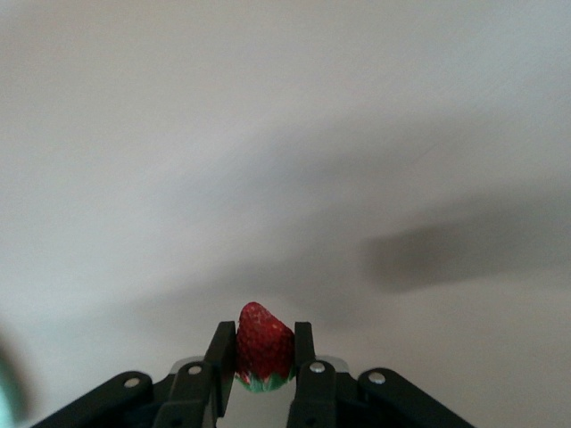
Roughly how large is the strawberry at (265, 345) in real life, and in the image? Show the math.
Actual span ≈ 3.4 cm
Endpoints: (265, 308), (265, 390)
Span in the image = 390 − 308 = 82 px
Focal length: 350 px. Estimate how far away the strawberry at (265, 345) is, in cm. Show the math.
Depth = focal length × actual span / span in the image = 350 × 3.4 / 82 = 14.5 cm
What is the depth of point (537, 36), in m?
0.147
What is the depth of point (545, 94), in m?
0.152
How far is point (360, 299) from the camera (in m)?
0.221
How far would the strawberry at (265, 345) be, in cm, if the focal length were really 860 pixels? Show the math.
Depth = focal length × actual span / span in the image = 860 × 3.4 / 82 = 35.7 cm
